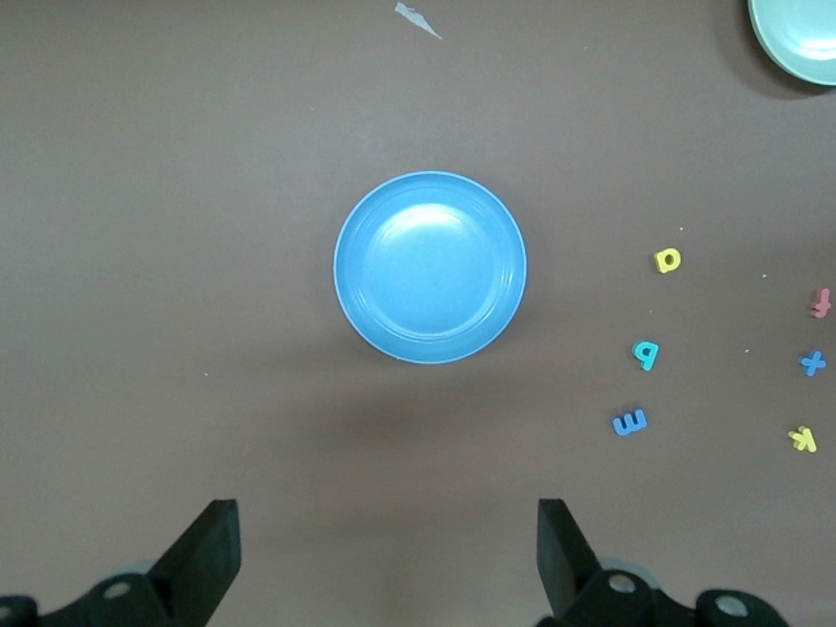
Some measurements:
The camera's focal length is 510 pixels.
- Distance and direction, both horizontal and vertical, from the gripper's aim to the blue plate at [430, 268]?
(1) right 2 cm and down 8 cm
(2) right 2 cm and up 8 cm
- 2
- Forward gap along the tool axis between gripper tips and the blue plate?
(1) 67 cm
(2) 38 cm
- 2
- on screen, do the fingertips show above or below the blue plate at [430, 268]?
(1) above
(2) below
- 2
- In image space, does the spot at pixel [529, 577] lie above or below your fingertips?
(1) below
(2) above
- 1
